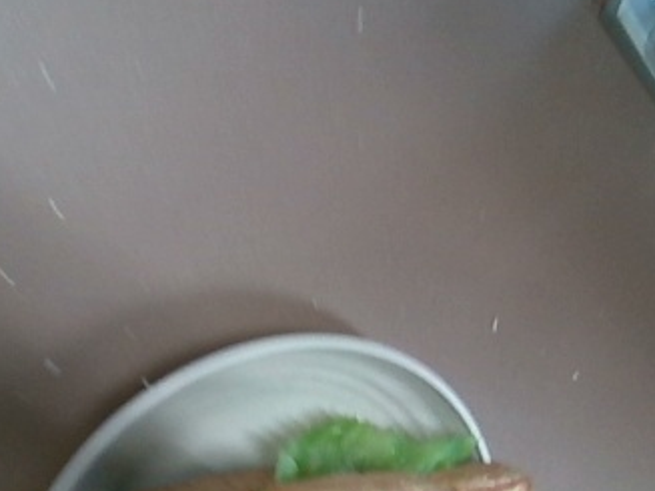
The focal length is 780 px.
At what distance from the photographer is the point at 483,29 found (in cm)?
31.5

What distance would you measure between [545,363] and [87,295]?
0.702ft

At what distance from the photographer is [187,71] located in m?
0.26

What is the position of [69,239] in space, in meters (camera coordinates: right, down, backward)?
(-0.085, -0.002, -0.250)

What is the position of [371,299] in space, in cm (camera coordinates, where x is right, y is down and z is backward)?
(1.7, 2.2, -31.1)

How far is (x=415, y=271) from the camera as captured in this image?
1.047ft

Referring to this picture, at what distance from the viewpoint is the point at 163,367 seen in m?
0.27

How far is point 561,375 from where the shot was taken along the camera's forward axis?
1.213 feet

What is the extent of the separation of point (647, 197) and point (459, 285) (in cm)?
10.8

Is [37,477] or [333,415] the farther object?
[333,415]

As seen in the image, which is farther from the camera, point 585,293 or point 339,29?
point 585,293

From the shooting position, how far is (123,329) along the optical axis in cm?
26.4

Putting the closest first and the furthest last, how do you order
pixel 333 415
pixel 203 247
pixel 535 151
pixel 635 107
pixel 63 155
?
pixel 63 155, pixel 203 247, pixel 333 415, pixel 535 151, pixel 635 107

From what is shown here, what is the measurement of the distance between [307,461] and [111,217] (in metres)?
0.12

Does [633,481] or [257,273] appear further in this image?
[633,481]

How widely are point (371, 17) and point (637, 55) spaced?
12.4 cm

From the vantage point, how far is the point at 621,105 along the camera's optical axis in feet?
1.17

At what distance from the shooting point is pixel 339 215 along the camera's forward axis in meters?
0.30

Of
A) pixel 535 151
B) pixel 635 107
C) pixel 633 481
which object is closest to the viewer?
pixel 535 151

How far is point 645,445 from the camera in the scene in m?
0.41

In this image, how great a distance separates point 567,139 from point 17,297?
233mm

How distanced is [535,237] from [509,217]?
1.8 cm

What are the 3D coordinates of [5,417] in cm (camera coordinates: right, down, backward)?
(-10.9, 5.8, -24.8)
